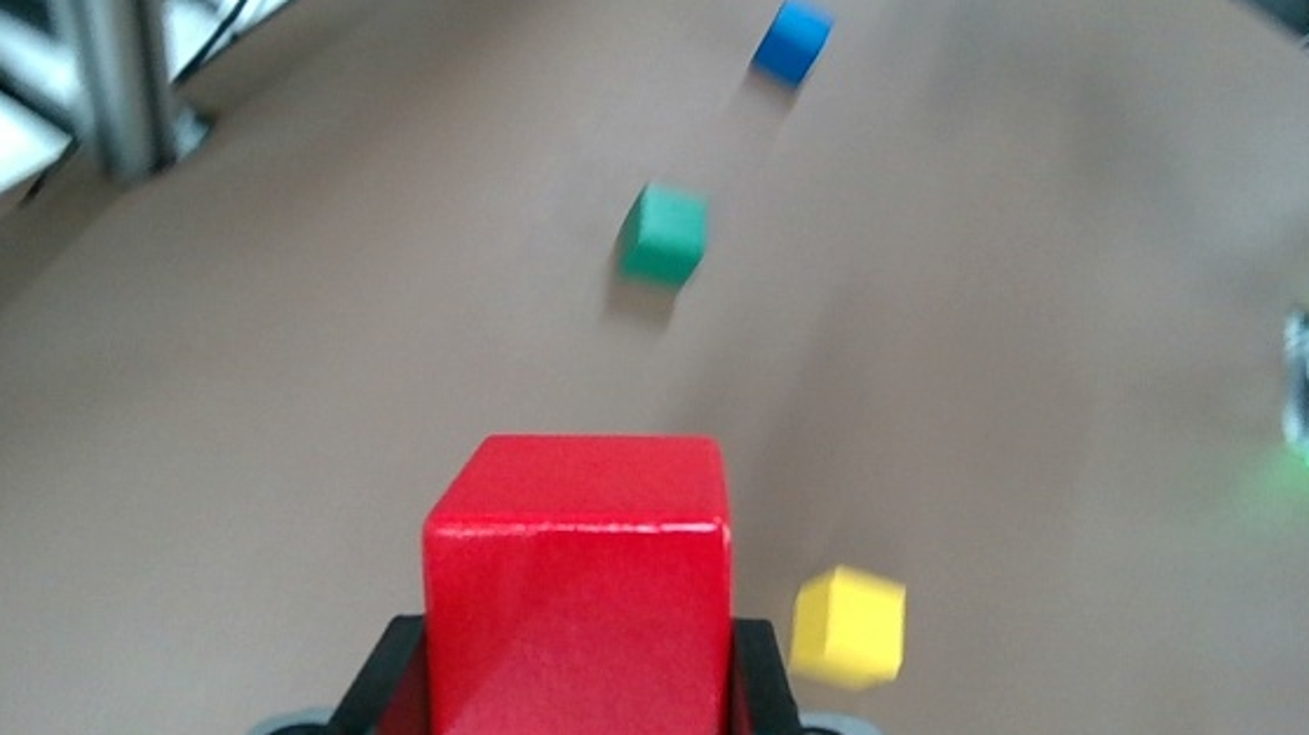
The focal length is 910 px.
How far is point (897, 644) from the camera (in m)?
0.56
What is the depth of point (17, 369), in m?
0.50
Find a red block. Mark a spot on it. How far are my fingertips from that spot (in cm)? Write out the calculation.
Where the fingertips would meet: pixel (578, 666), depth ≈ 16.4 cm
Red block: pixel (578, 607), depth ≈ 14.2 cm
Ahead = object depth - fingertip depth = 14.2 - 16.4 = -2.2 cm
Right of the fingertips ≈ 0.1 cm
Down from the fingertips ≈ -1.8 cm
Total distance = √(ahead² + right² + down²) = √((-2.2)² + 0.1² + (-1.8)²) = 2.8 cm
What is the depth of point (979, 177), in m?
0.89
